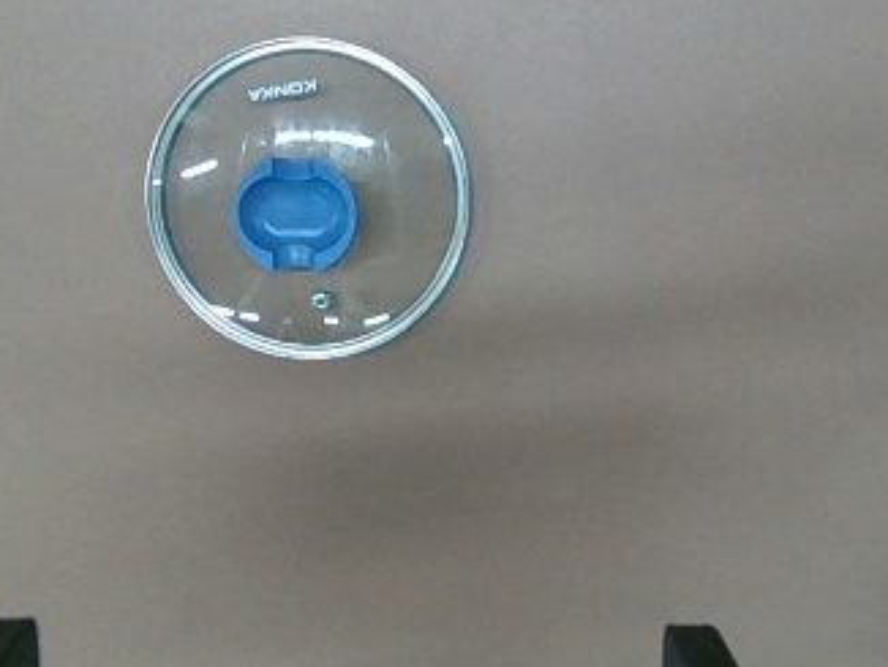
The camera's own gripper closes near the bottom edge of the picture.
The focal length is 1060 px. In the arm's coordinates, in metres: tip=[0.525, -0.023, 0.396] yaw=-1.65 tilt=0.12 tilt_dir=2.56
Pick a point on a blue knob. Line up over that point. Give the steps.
Blue knob: pixel (295, 213)
Going straight down, the gripper lands at: (445, 220)
Offset right in the image ≈ -0.072 m
Offset up in the image ≈ 0.011 m
Image right, in the arm's axes = (cos(yaw), sin(yaw)) = (cos(-1.65), sin(-1.65)) = (-0.079, -0.997)
Image up, in the arm's axes = (-sin(yaw), cos(yaw)) = (0.997, -0.079)
Move = offset right × image right + offset up × image up = -0.072 × (-0.079, -0.997) + 0.011 × (0.997, -0.079) = (0.017, 0.071) m
Goal = tip + move = (0.525, -0.023) + (0.017, 0.071) = (0.542, 0.048) m
Distance to move = √(0.017² + 0.071²) = 0.073 m
Lined up before the move (within 0.02 m)? 0.073 ≥ 0.02, so no
